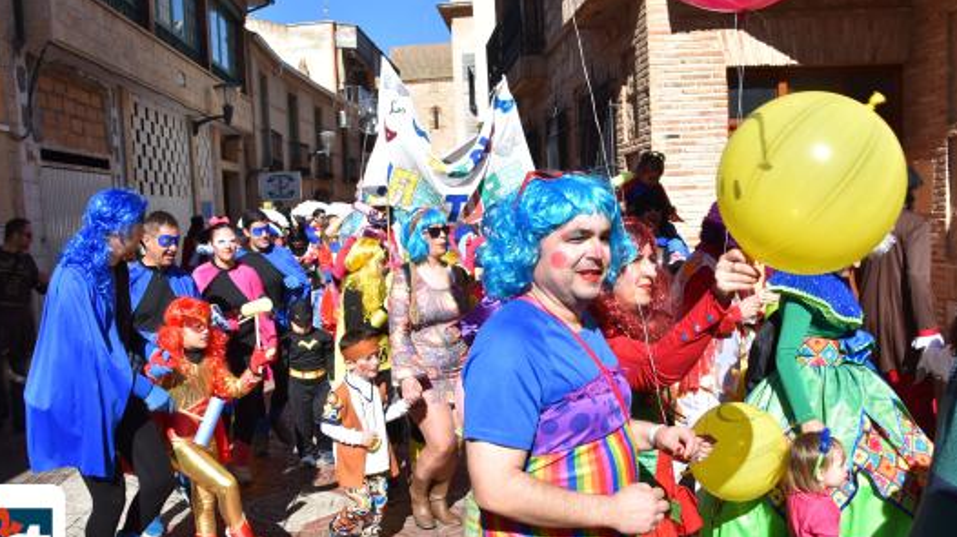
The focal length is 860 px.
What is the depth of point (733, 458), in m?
2.732
